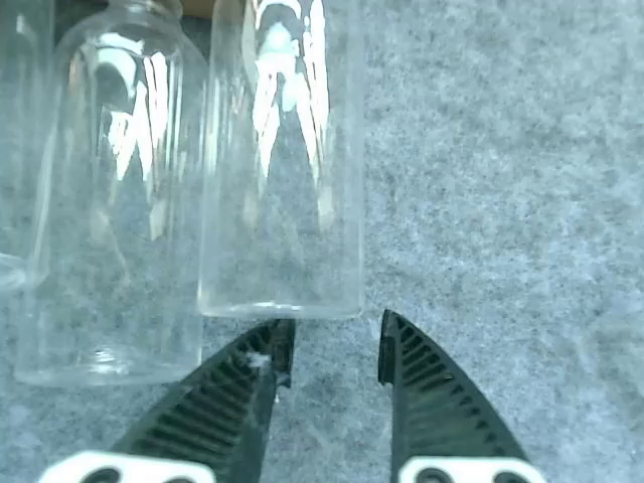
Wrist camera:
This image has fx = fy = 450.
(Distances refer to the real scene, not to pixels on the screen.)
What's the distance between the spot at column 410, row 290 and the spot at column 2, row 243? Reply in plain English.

Measured in 3D, the distance from the spot at column 410, row 290 to the spot at column 2, row 243 is 0.125 metres.

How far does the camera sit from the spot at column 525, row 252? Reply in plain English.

The photo places the spot at column 525, row 252 at a depth of 0.140 metres.

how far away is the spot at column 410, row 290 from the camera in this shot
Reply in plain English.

From the viewpoint of this photo, the spot at column 410, row 290 is 0.138 metres away.

